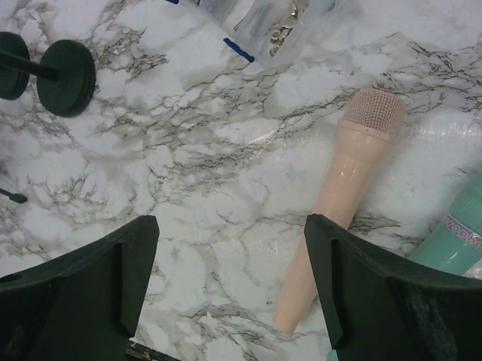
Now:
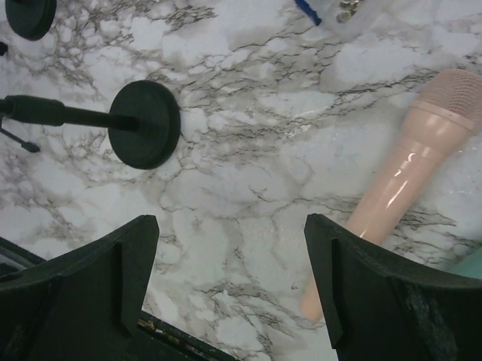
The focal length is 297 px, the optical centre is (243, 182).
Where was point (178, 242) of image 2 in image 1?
[160, 272]
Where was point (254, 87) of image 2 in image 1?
[208, 121]
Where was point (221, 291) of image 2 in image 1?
[205, 314]
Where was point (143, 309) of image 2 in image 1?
[137, 341]
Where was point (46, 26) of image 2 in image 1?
[22, 87]
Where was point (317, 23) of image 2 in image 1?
[251, 60]
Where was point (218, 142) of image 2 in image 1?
[184, 174]
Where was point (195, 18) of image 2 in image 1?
[151, 65]
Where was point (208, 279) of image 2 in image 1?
[192, 304]
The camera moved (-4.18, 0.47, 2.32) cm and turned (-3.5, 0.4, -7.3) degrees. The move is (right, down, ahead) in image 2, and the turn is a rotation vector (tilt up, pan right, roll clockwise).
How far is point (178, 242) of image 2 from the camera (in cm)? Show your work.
In image 1: (160, 272)
Lens distortion: small
With the camera's turn undone = (160, 272) rotated by (3.5, -0.4, 7.3) degrees = (150, 242)
Disparity in x = 150 - 178 = -28 px
Pixels from centre = 150 - 243 = -93 px
Depth = (focal length * move right - pixels from centre * move ahead) / disparity = (297 * (-4.18) - (-93) * 2.32) / (-28) = (-1241.46 - (-215.76)) / (-28) = -1025.7 / (-28) = 36.6 cm
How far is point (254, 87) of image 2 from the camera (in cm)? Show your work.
In image 1: (208, 121)
Lens distortion: small
With the camera's turn undone = (208, 121) rotated by (3.5, -0.4, 7.3) degrees = (215, 98)
Disparity in x = 215 - 254 = -39 px
Pixels from centre = 215 - 243 = -28 px
Depth = (focal length * move right - pixels from centre * move ahead) / disparity = (297 * (-4.18) - (-28) * 2.32) / (-39) = (-1241.46 - (-64.96)) / (-39) = -1176.5 / (-39) = 30.2 cm
